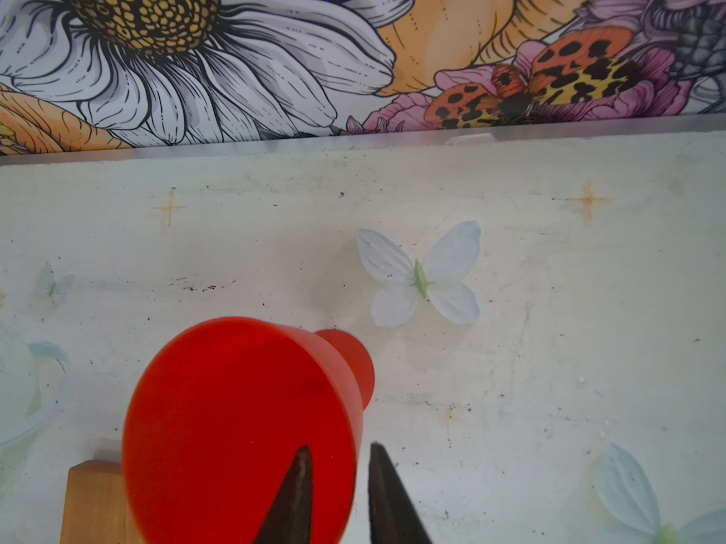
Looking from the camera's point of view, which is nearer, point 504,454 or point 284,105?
point 504,454

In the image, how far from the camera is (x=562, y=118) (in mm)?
296

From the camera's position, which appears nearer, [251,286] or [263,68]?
[263,68]

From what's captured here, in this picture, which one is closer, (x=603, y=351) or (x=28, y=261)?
(x=603, y=351)

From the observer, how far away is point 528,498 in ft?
0.759

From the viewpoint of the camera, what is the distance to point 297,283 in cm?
27.2

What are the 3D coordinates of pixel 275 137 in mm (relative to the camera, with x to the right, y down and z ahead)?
(-93, -130, 318)

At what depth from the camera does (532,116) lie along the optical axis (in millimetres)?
291

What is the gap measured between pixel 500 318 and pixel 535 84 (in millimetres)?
173

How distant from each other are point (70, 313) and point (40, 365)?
0.057 m

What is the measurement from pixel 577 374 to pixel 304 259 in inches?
9.28

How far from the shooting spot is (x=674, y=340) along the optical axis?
0.243 meters

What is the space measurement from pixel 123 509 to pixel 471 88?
43.1 cm

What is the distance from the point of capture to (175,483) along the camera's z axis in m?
0.105

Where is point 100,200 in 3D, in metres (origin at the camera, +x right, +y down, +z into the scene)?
(-0.277, -0.070, 0.303)

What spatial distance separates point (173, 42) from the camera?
0.210 meters

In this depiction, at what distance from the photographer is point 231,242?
0.284 m
